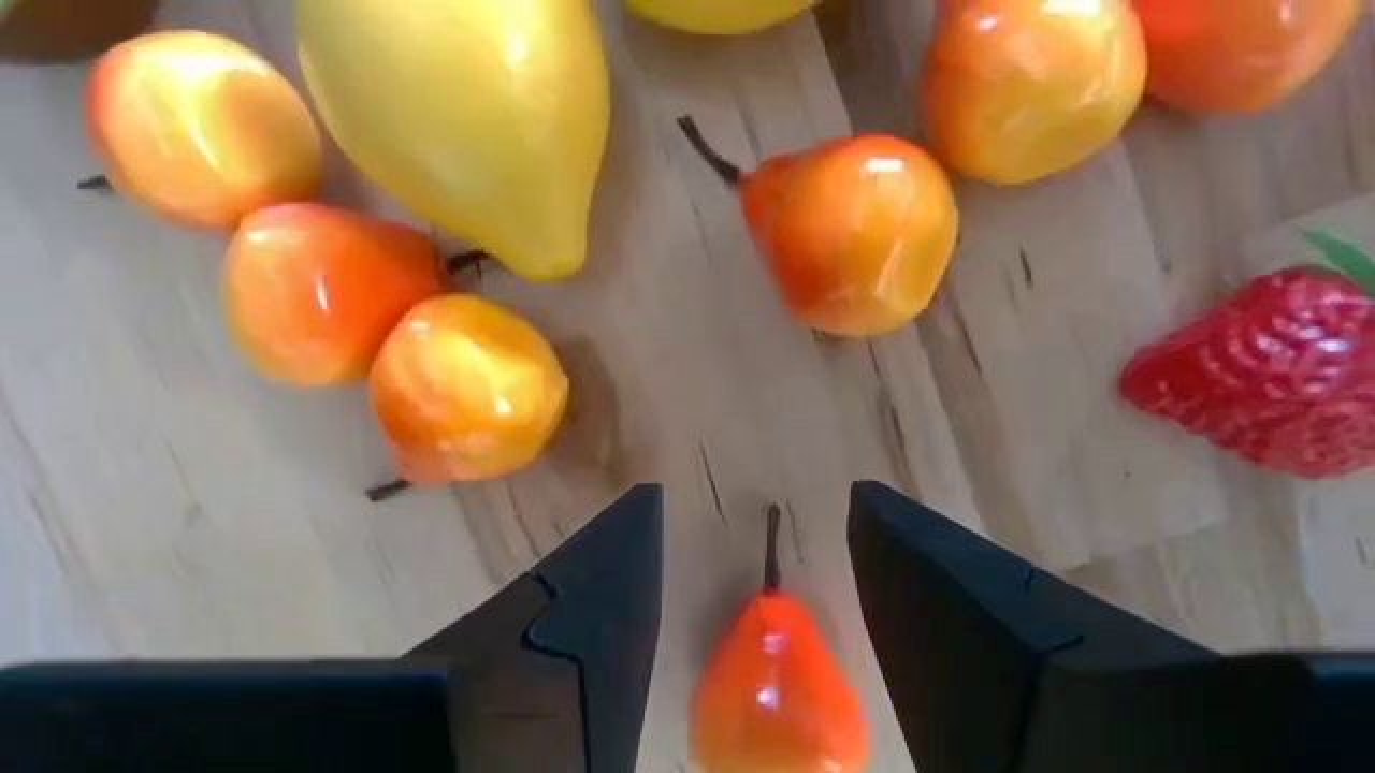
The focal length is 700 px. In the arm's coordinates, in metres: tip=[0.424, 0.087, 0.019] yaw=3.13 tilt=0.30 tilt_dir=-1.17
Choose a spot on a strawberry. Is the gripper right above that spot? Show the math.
Strawberry: pixel (1257, 376)
Going straight down, the gripper lands at: (773, 474)
Gap right in the image ≈ 0.073 m
Gap up in the image ≈ 0.021 m
Image right, in the arm's axes = (cos(yaw), sin(yaw)) = (cos(3.13), sin(3.13)) = (-1.000, 0.012)
Image up, in the arm's axes = (-sin(yaw), cos(yaw)) = (-0.012, -1.000)
Move = gap right * image right + gap up * image up = 0.073 * (-1.000, 0.012) + 0.021 * (-0.012, -1.000) = (-0.073, -0.020) m
Goal = tip + move = (0.424, 0.087) + (-0.073, -0.020) = (0.351, 0.067) m
Distance to move = sqrt((-0.073)^2 + (-0.020)^2) = 0.076 m
Lined up (within 0.02 m)? 0.076 >= 0.02, so no
